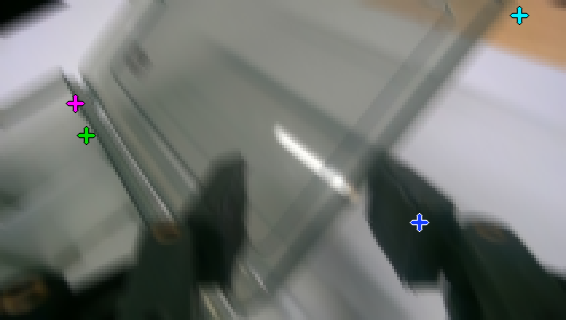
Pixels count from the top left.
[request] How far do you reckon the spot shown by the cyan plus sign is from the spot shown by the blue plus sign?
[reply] roughly 249 mm
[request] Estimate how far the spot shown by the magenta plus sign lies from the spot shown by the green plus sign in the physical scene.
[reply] roughly 43 mm
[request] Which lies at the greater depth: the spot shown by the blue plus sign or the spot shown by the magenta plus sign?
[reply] the spot shown by the magenta plus sign
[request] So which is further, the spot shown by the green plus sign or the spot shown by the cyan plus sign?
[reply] the spot shown by the cyan plus sign
